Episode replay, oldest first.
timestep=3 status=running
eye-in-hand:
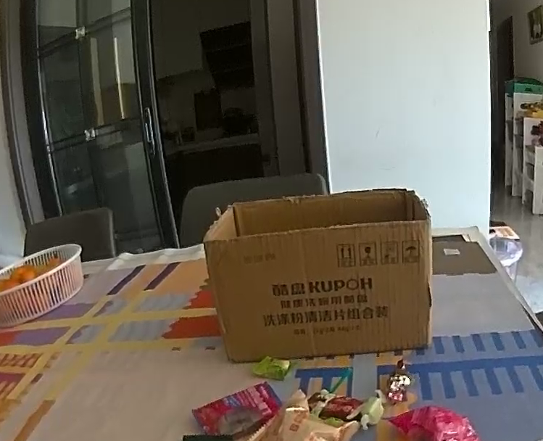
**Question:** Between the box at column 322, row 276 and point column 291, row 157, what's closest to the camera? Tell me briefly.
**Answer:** The box at column 322, row 276 is the nearer one.

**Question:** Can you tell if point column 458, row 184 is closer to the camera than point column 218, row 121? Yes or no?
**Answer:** Yes.

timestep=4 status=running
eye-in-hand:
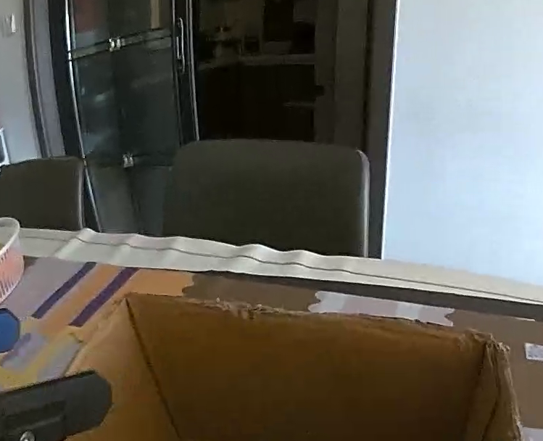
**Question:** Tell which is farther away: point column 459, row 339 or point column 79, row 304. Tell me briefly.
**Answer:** It would be point column 79, row 304.

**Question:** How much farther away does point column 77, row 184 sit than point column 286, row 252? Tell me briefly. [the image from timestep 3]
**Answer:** It's 1.66 m deeper.

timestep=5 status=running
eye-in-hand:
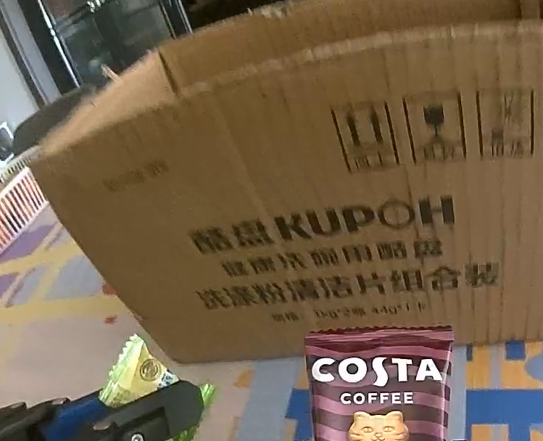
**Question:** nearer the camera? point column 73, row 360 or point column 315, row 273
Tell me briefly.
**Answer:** Point column 315, row 273 is closest.

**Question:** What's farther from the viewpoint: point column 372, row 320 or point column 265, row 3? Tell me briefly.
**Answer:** Point column 265, row 3.

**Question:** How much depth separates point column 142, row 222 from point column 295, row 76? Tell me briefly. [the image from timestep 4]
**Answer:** Estimated 1.30 m.

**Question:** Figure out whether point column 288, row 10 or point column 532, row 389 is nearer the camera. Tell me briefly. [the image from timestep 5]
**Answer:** Point column 532, row 389 is nearer.

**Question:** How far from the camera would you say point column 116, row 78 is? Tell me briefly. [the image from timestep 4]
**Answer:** Estimated at 1.74 m.

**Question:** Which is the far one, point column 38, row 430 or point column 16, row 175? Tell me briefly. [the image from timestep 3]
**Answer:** Point column 16, row 175, by depth.

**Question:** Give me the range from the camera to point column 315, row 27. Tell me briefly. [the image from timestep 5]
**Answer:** Its depth is about 0.25 m.

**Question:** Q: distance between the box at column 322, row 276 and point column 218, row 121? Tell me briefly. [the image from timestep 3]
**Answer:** Around 3.14 m.

